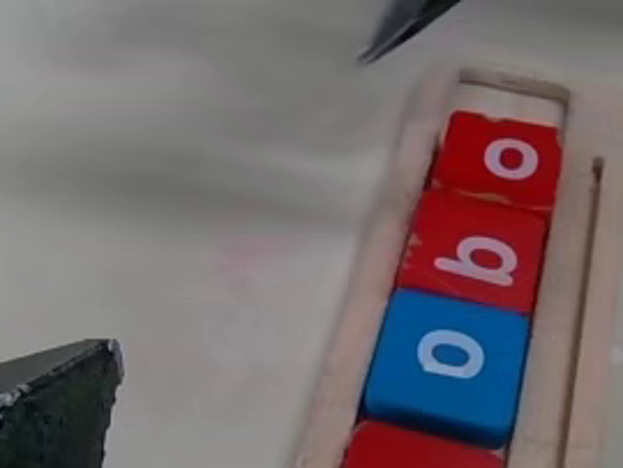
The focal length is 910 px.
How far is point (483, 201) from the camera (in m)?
0.210
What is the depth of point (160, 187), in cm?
21.4
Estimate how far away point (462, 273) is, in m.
0.197
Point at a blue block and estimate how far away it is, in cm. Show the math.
Pixel: (448, 358)
Opposite edges: (377, 349), (520, 384)
Apparent span = √((520 − 377)² + (384 − 349)²) = 147 px
Actual span ≈ 2.9 cm
Distance = focal length × actual span / apparent span = 910 × 2.9 / 147 = 18.0 cm
